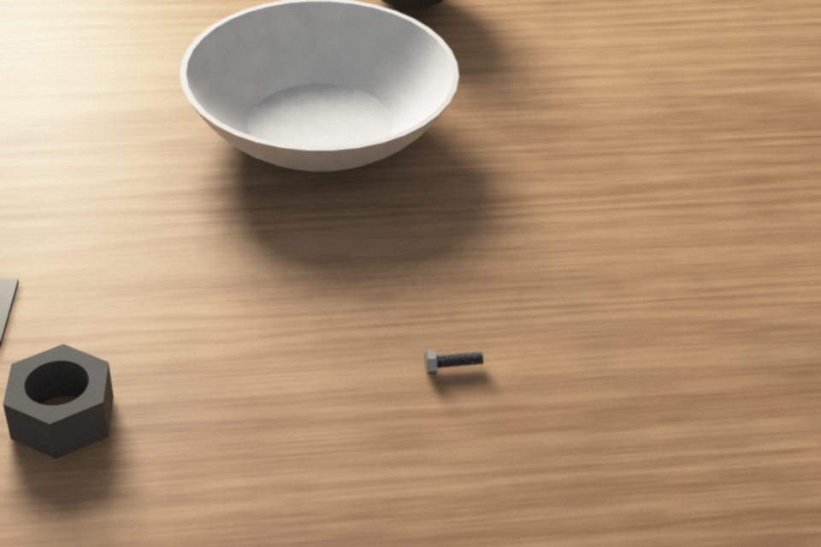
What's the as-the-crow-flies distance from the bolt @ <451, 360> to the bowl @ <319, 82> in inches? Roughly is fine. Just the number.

9

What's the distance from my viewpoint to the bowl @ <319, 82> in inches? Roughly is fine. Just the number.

30

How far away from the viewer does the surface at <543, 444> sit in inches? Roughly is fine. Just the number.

22

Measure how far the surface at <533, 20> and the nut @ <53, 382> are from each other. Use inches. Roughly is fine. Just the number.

15

